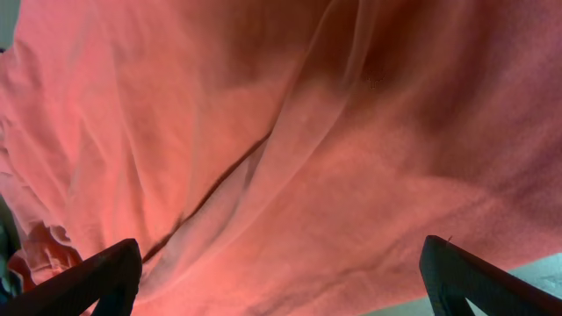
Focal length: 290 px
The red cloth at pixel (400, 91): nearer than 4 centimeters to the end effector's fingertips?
No

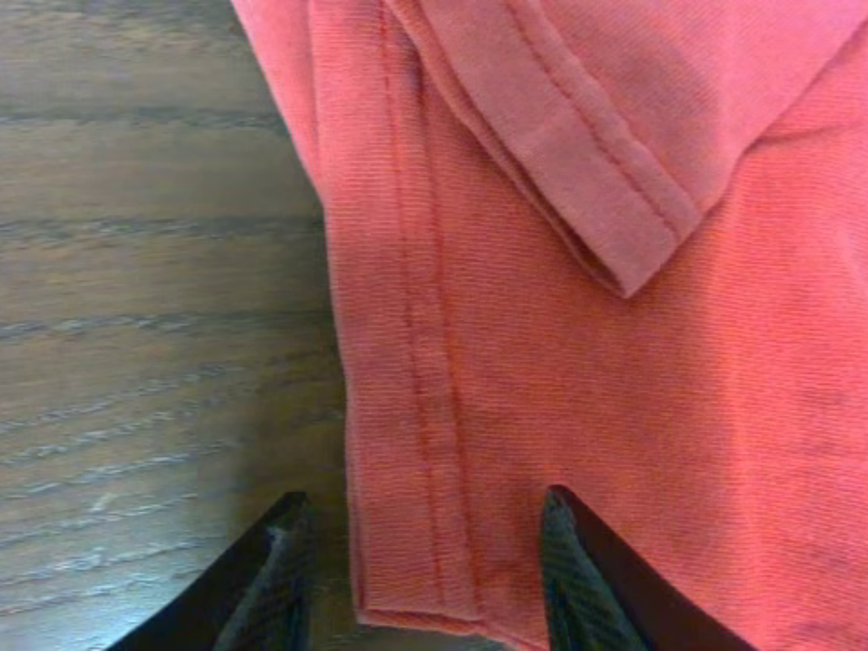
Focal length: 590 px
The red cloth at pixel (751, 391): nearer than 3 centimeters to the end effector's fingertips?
No

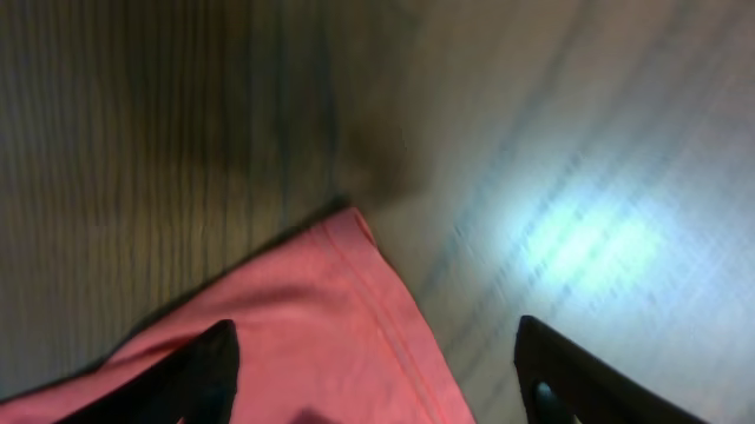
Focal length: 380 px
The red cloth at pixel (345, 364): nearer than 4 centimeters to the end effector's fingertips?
No

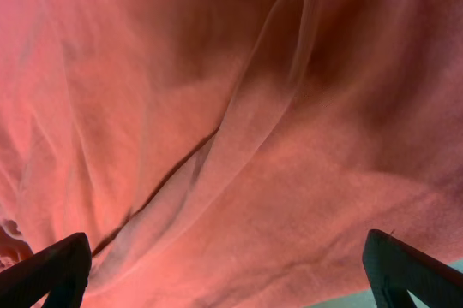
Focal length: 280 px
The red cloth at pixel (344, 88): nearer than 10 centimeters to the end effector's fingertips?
Yes

